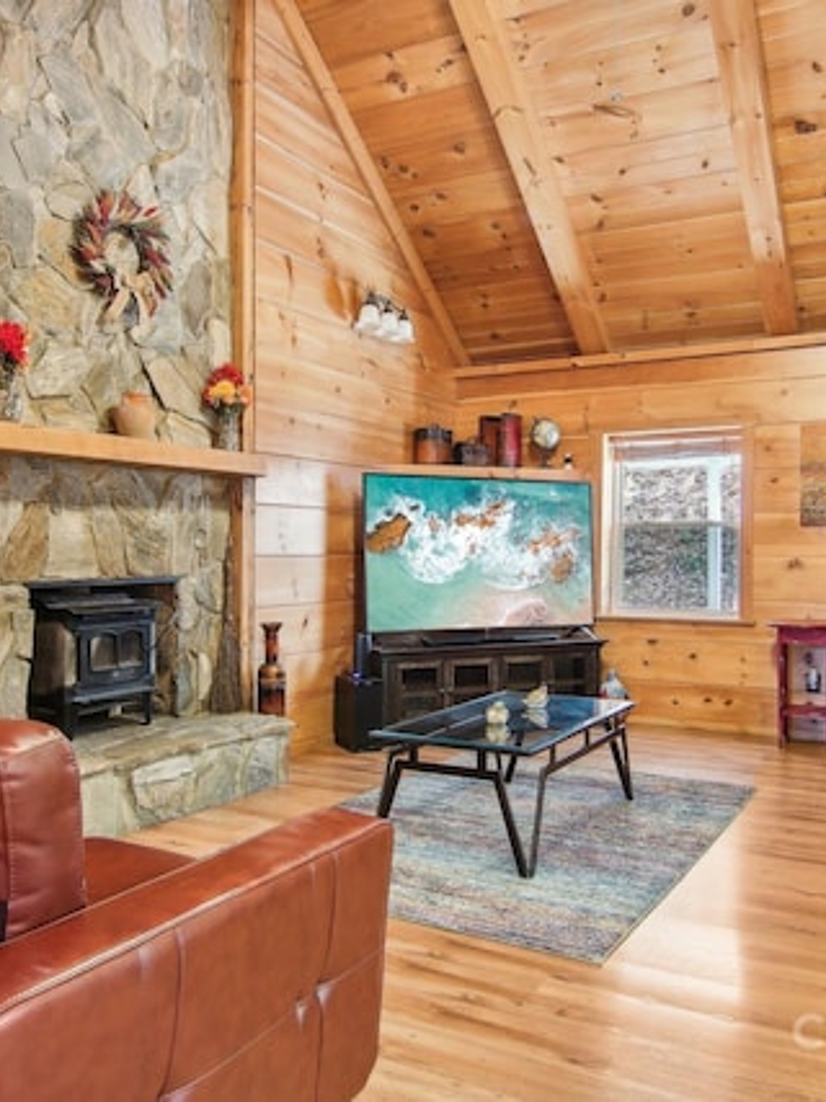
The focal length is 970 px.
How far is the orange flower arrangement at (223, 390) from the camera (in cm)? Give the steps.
Opposite edges: (200, 393), (250, 393)
Real size ≈ 24.1 cm
Size in pixels = 250 - 200 = 50 px
Depth = focal length · real size / size in pixels = 970 · 24.1 / 50 = 467.5 cm
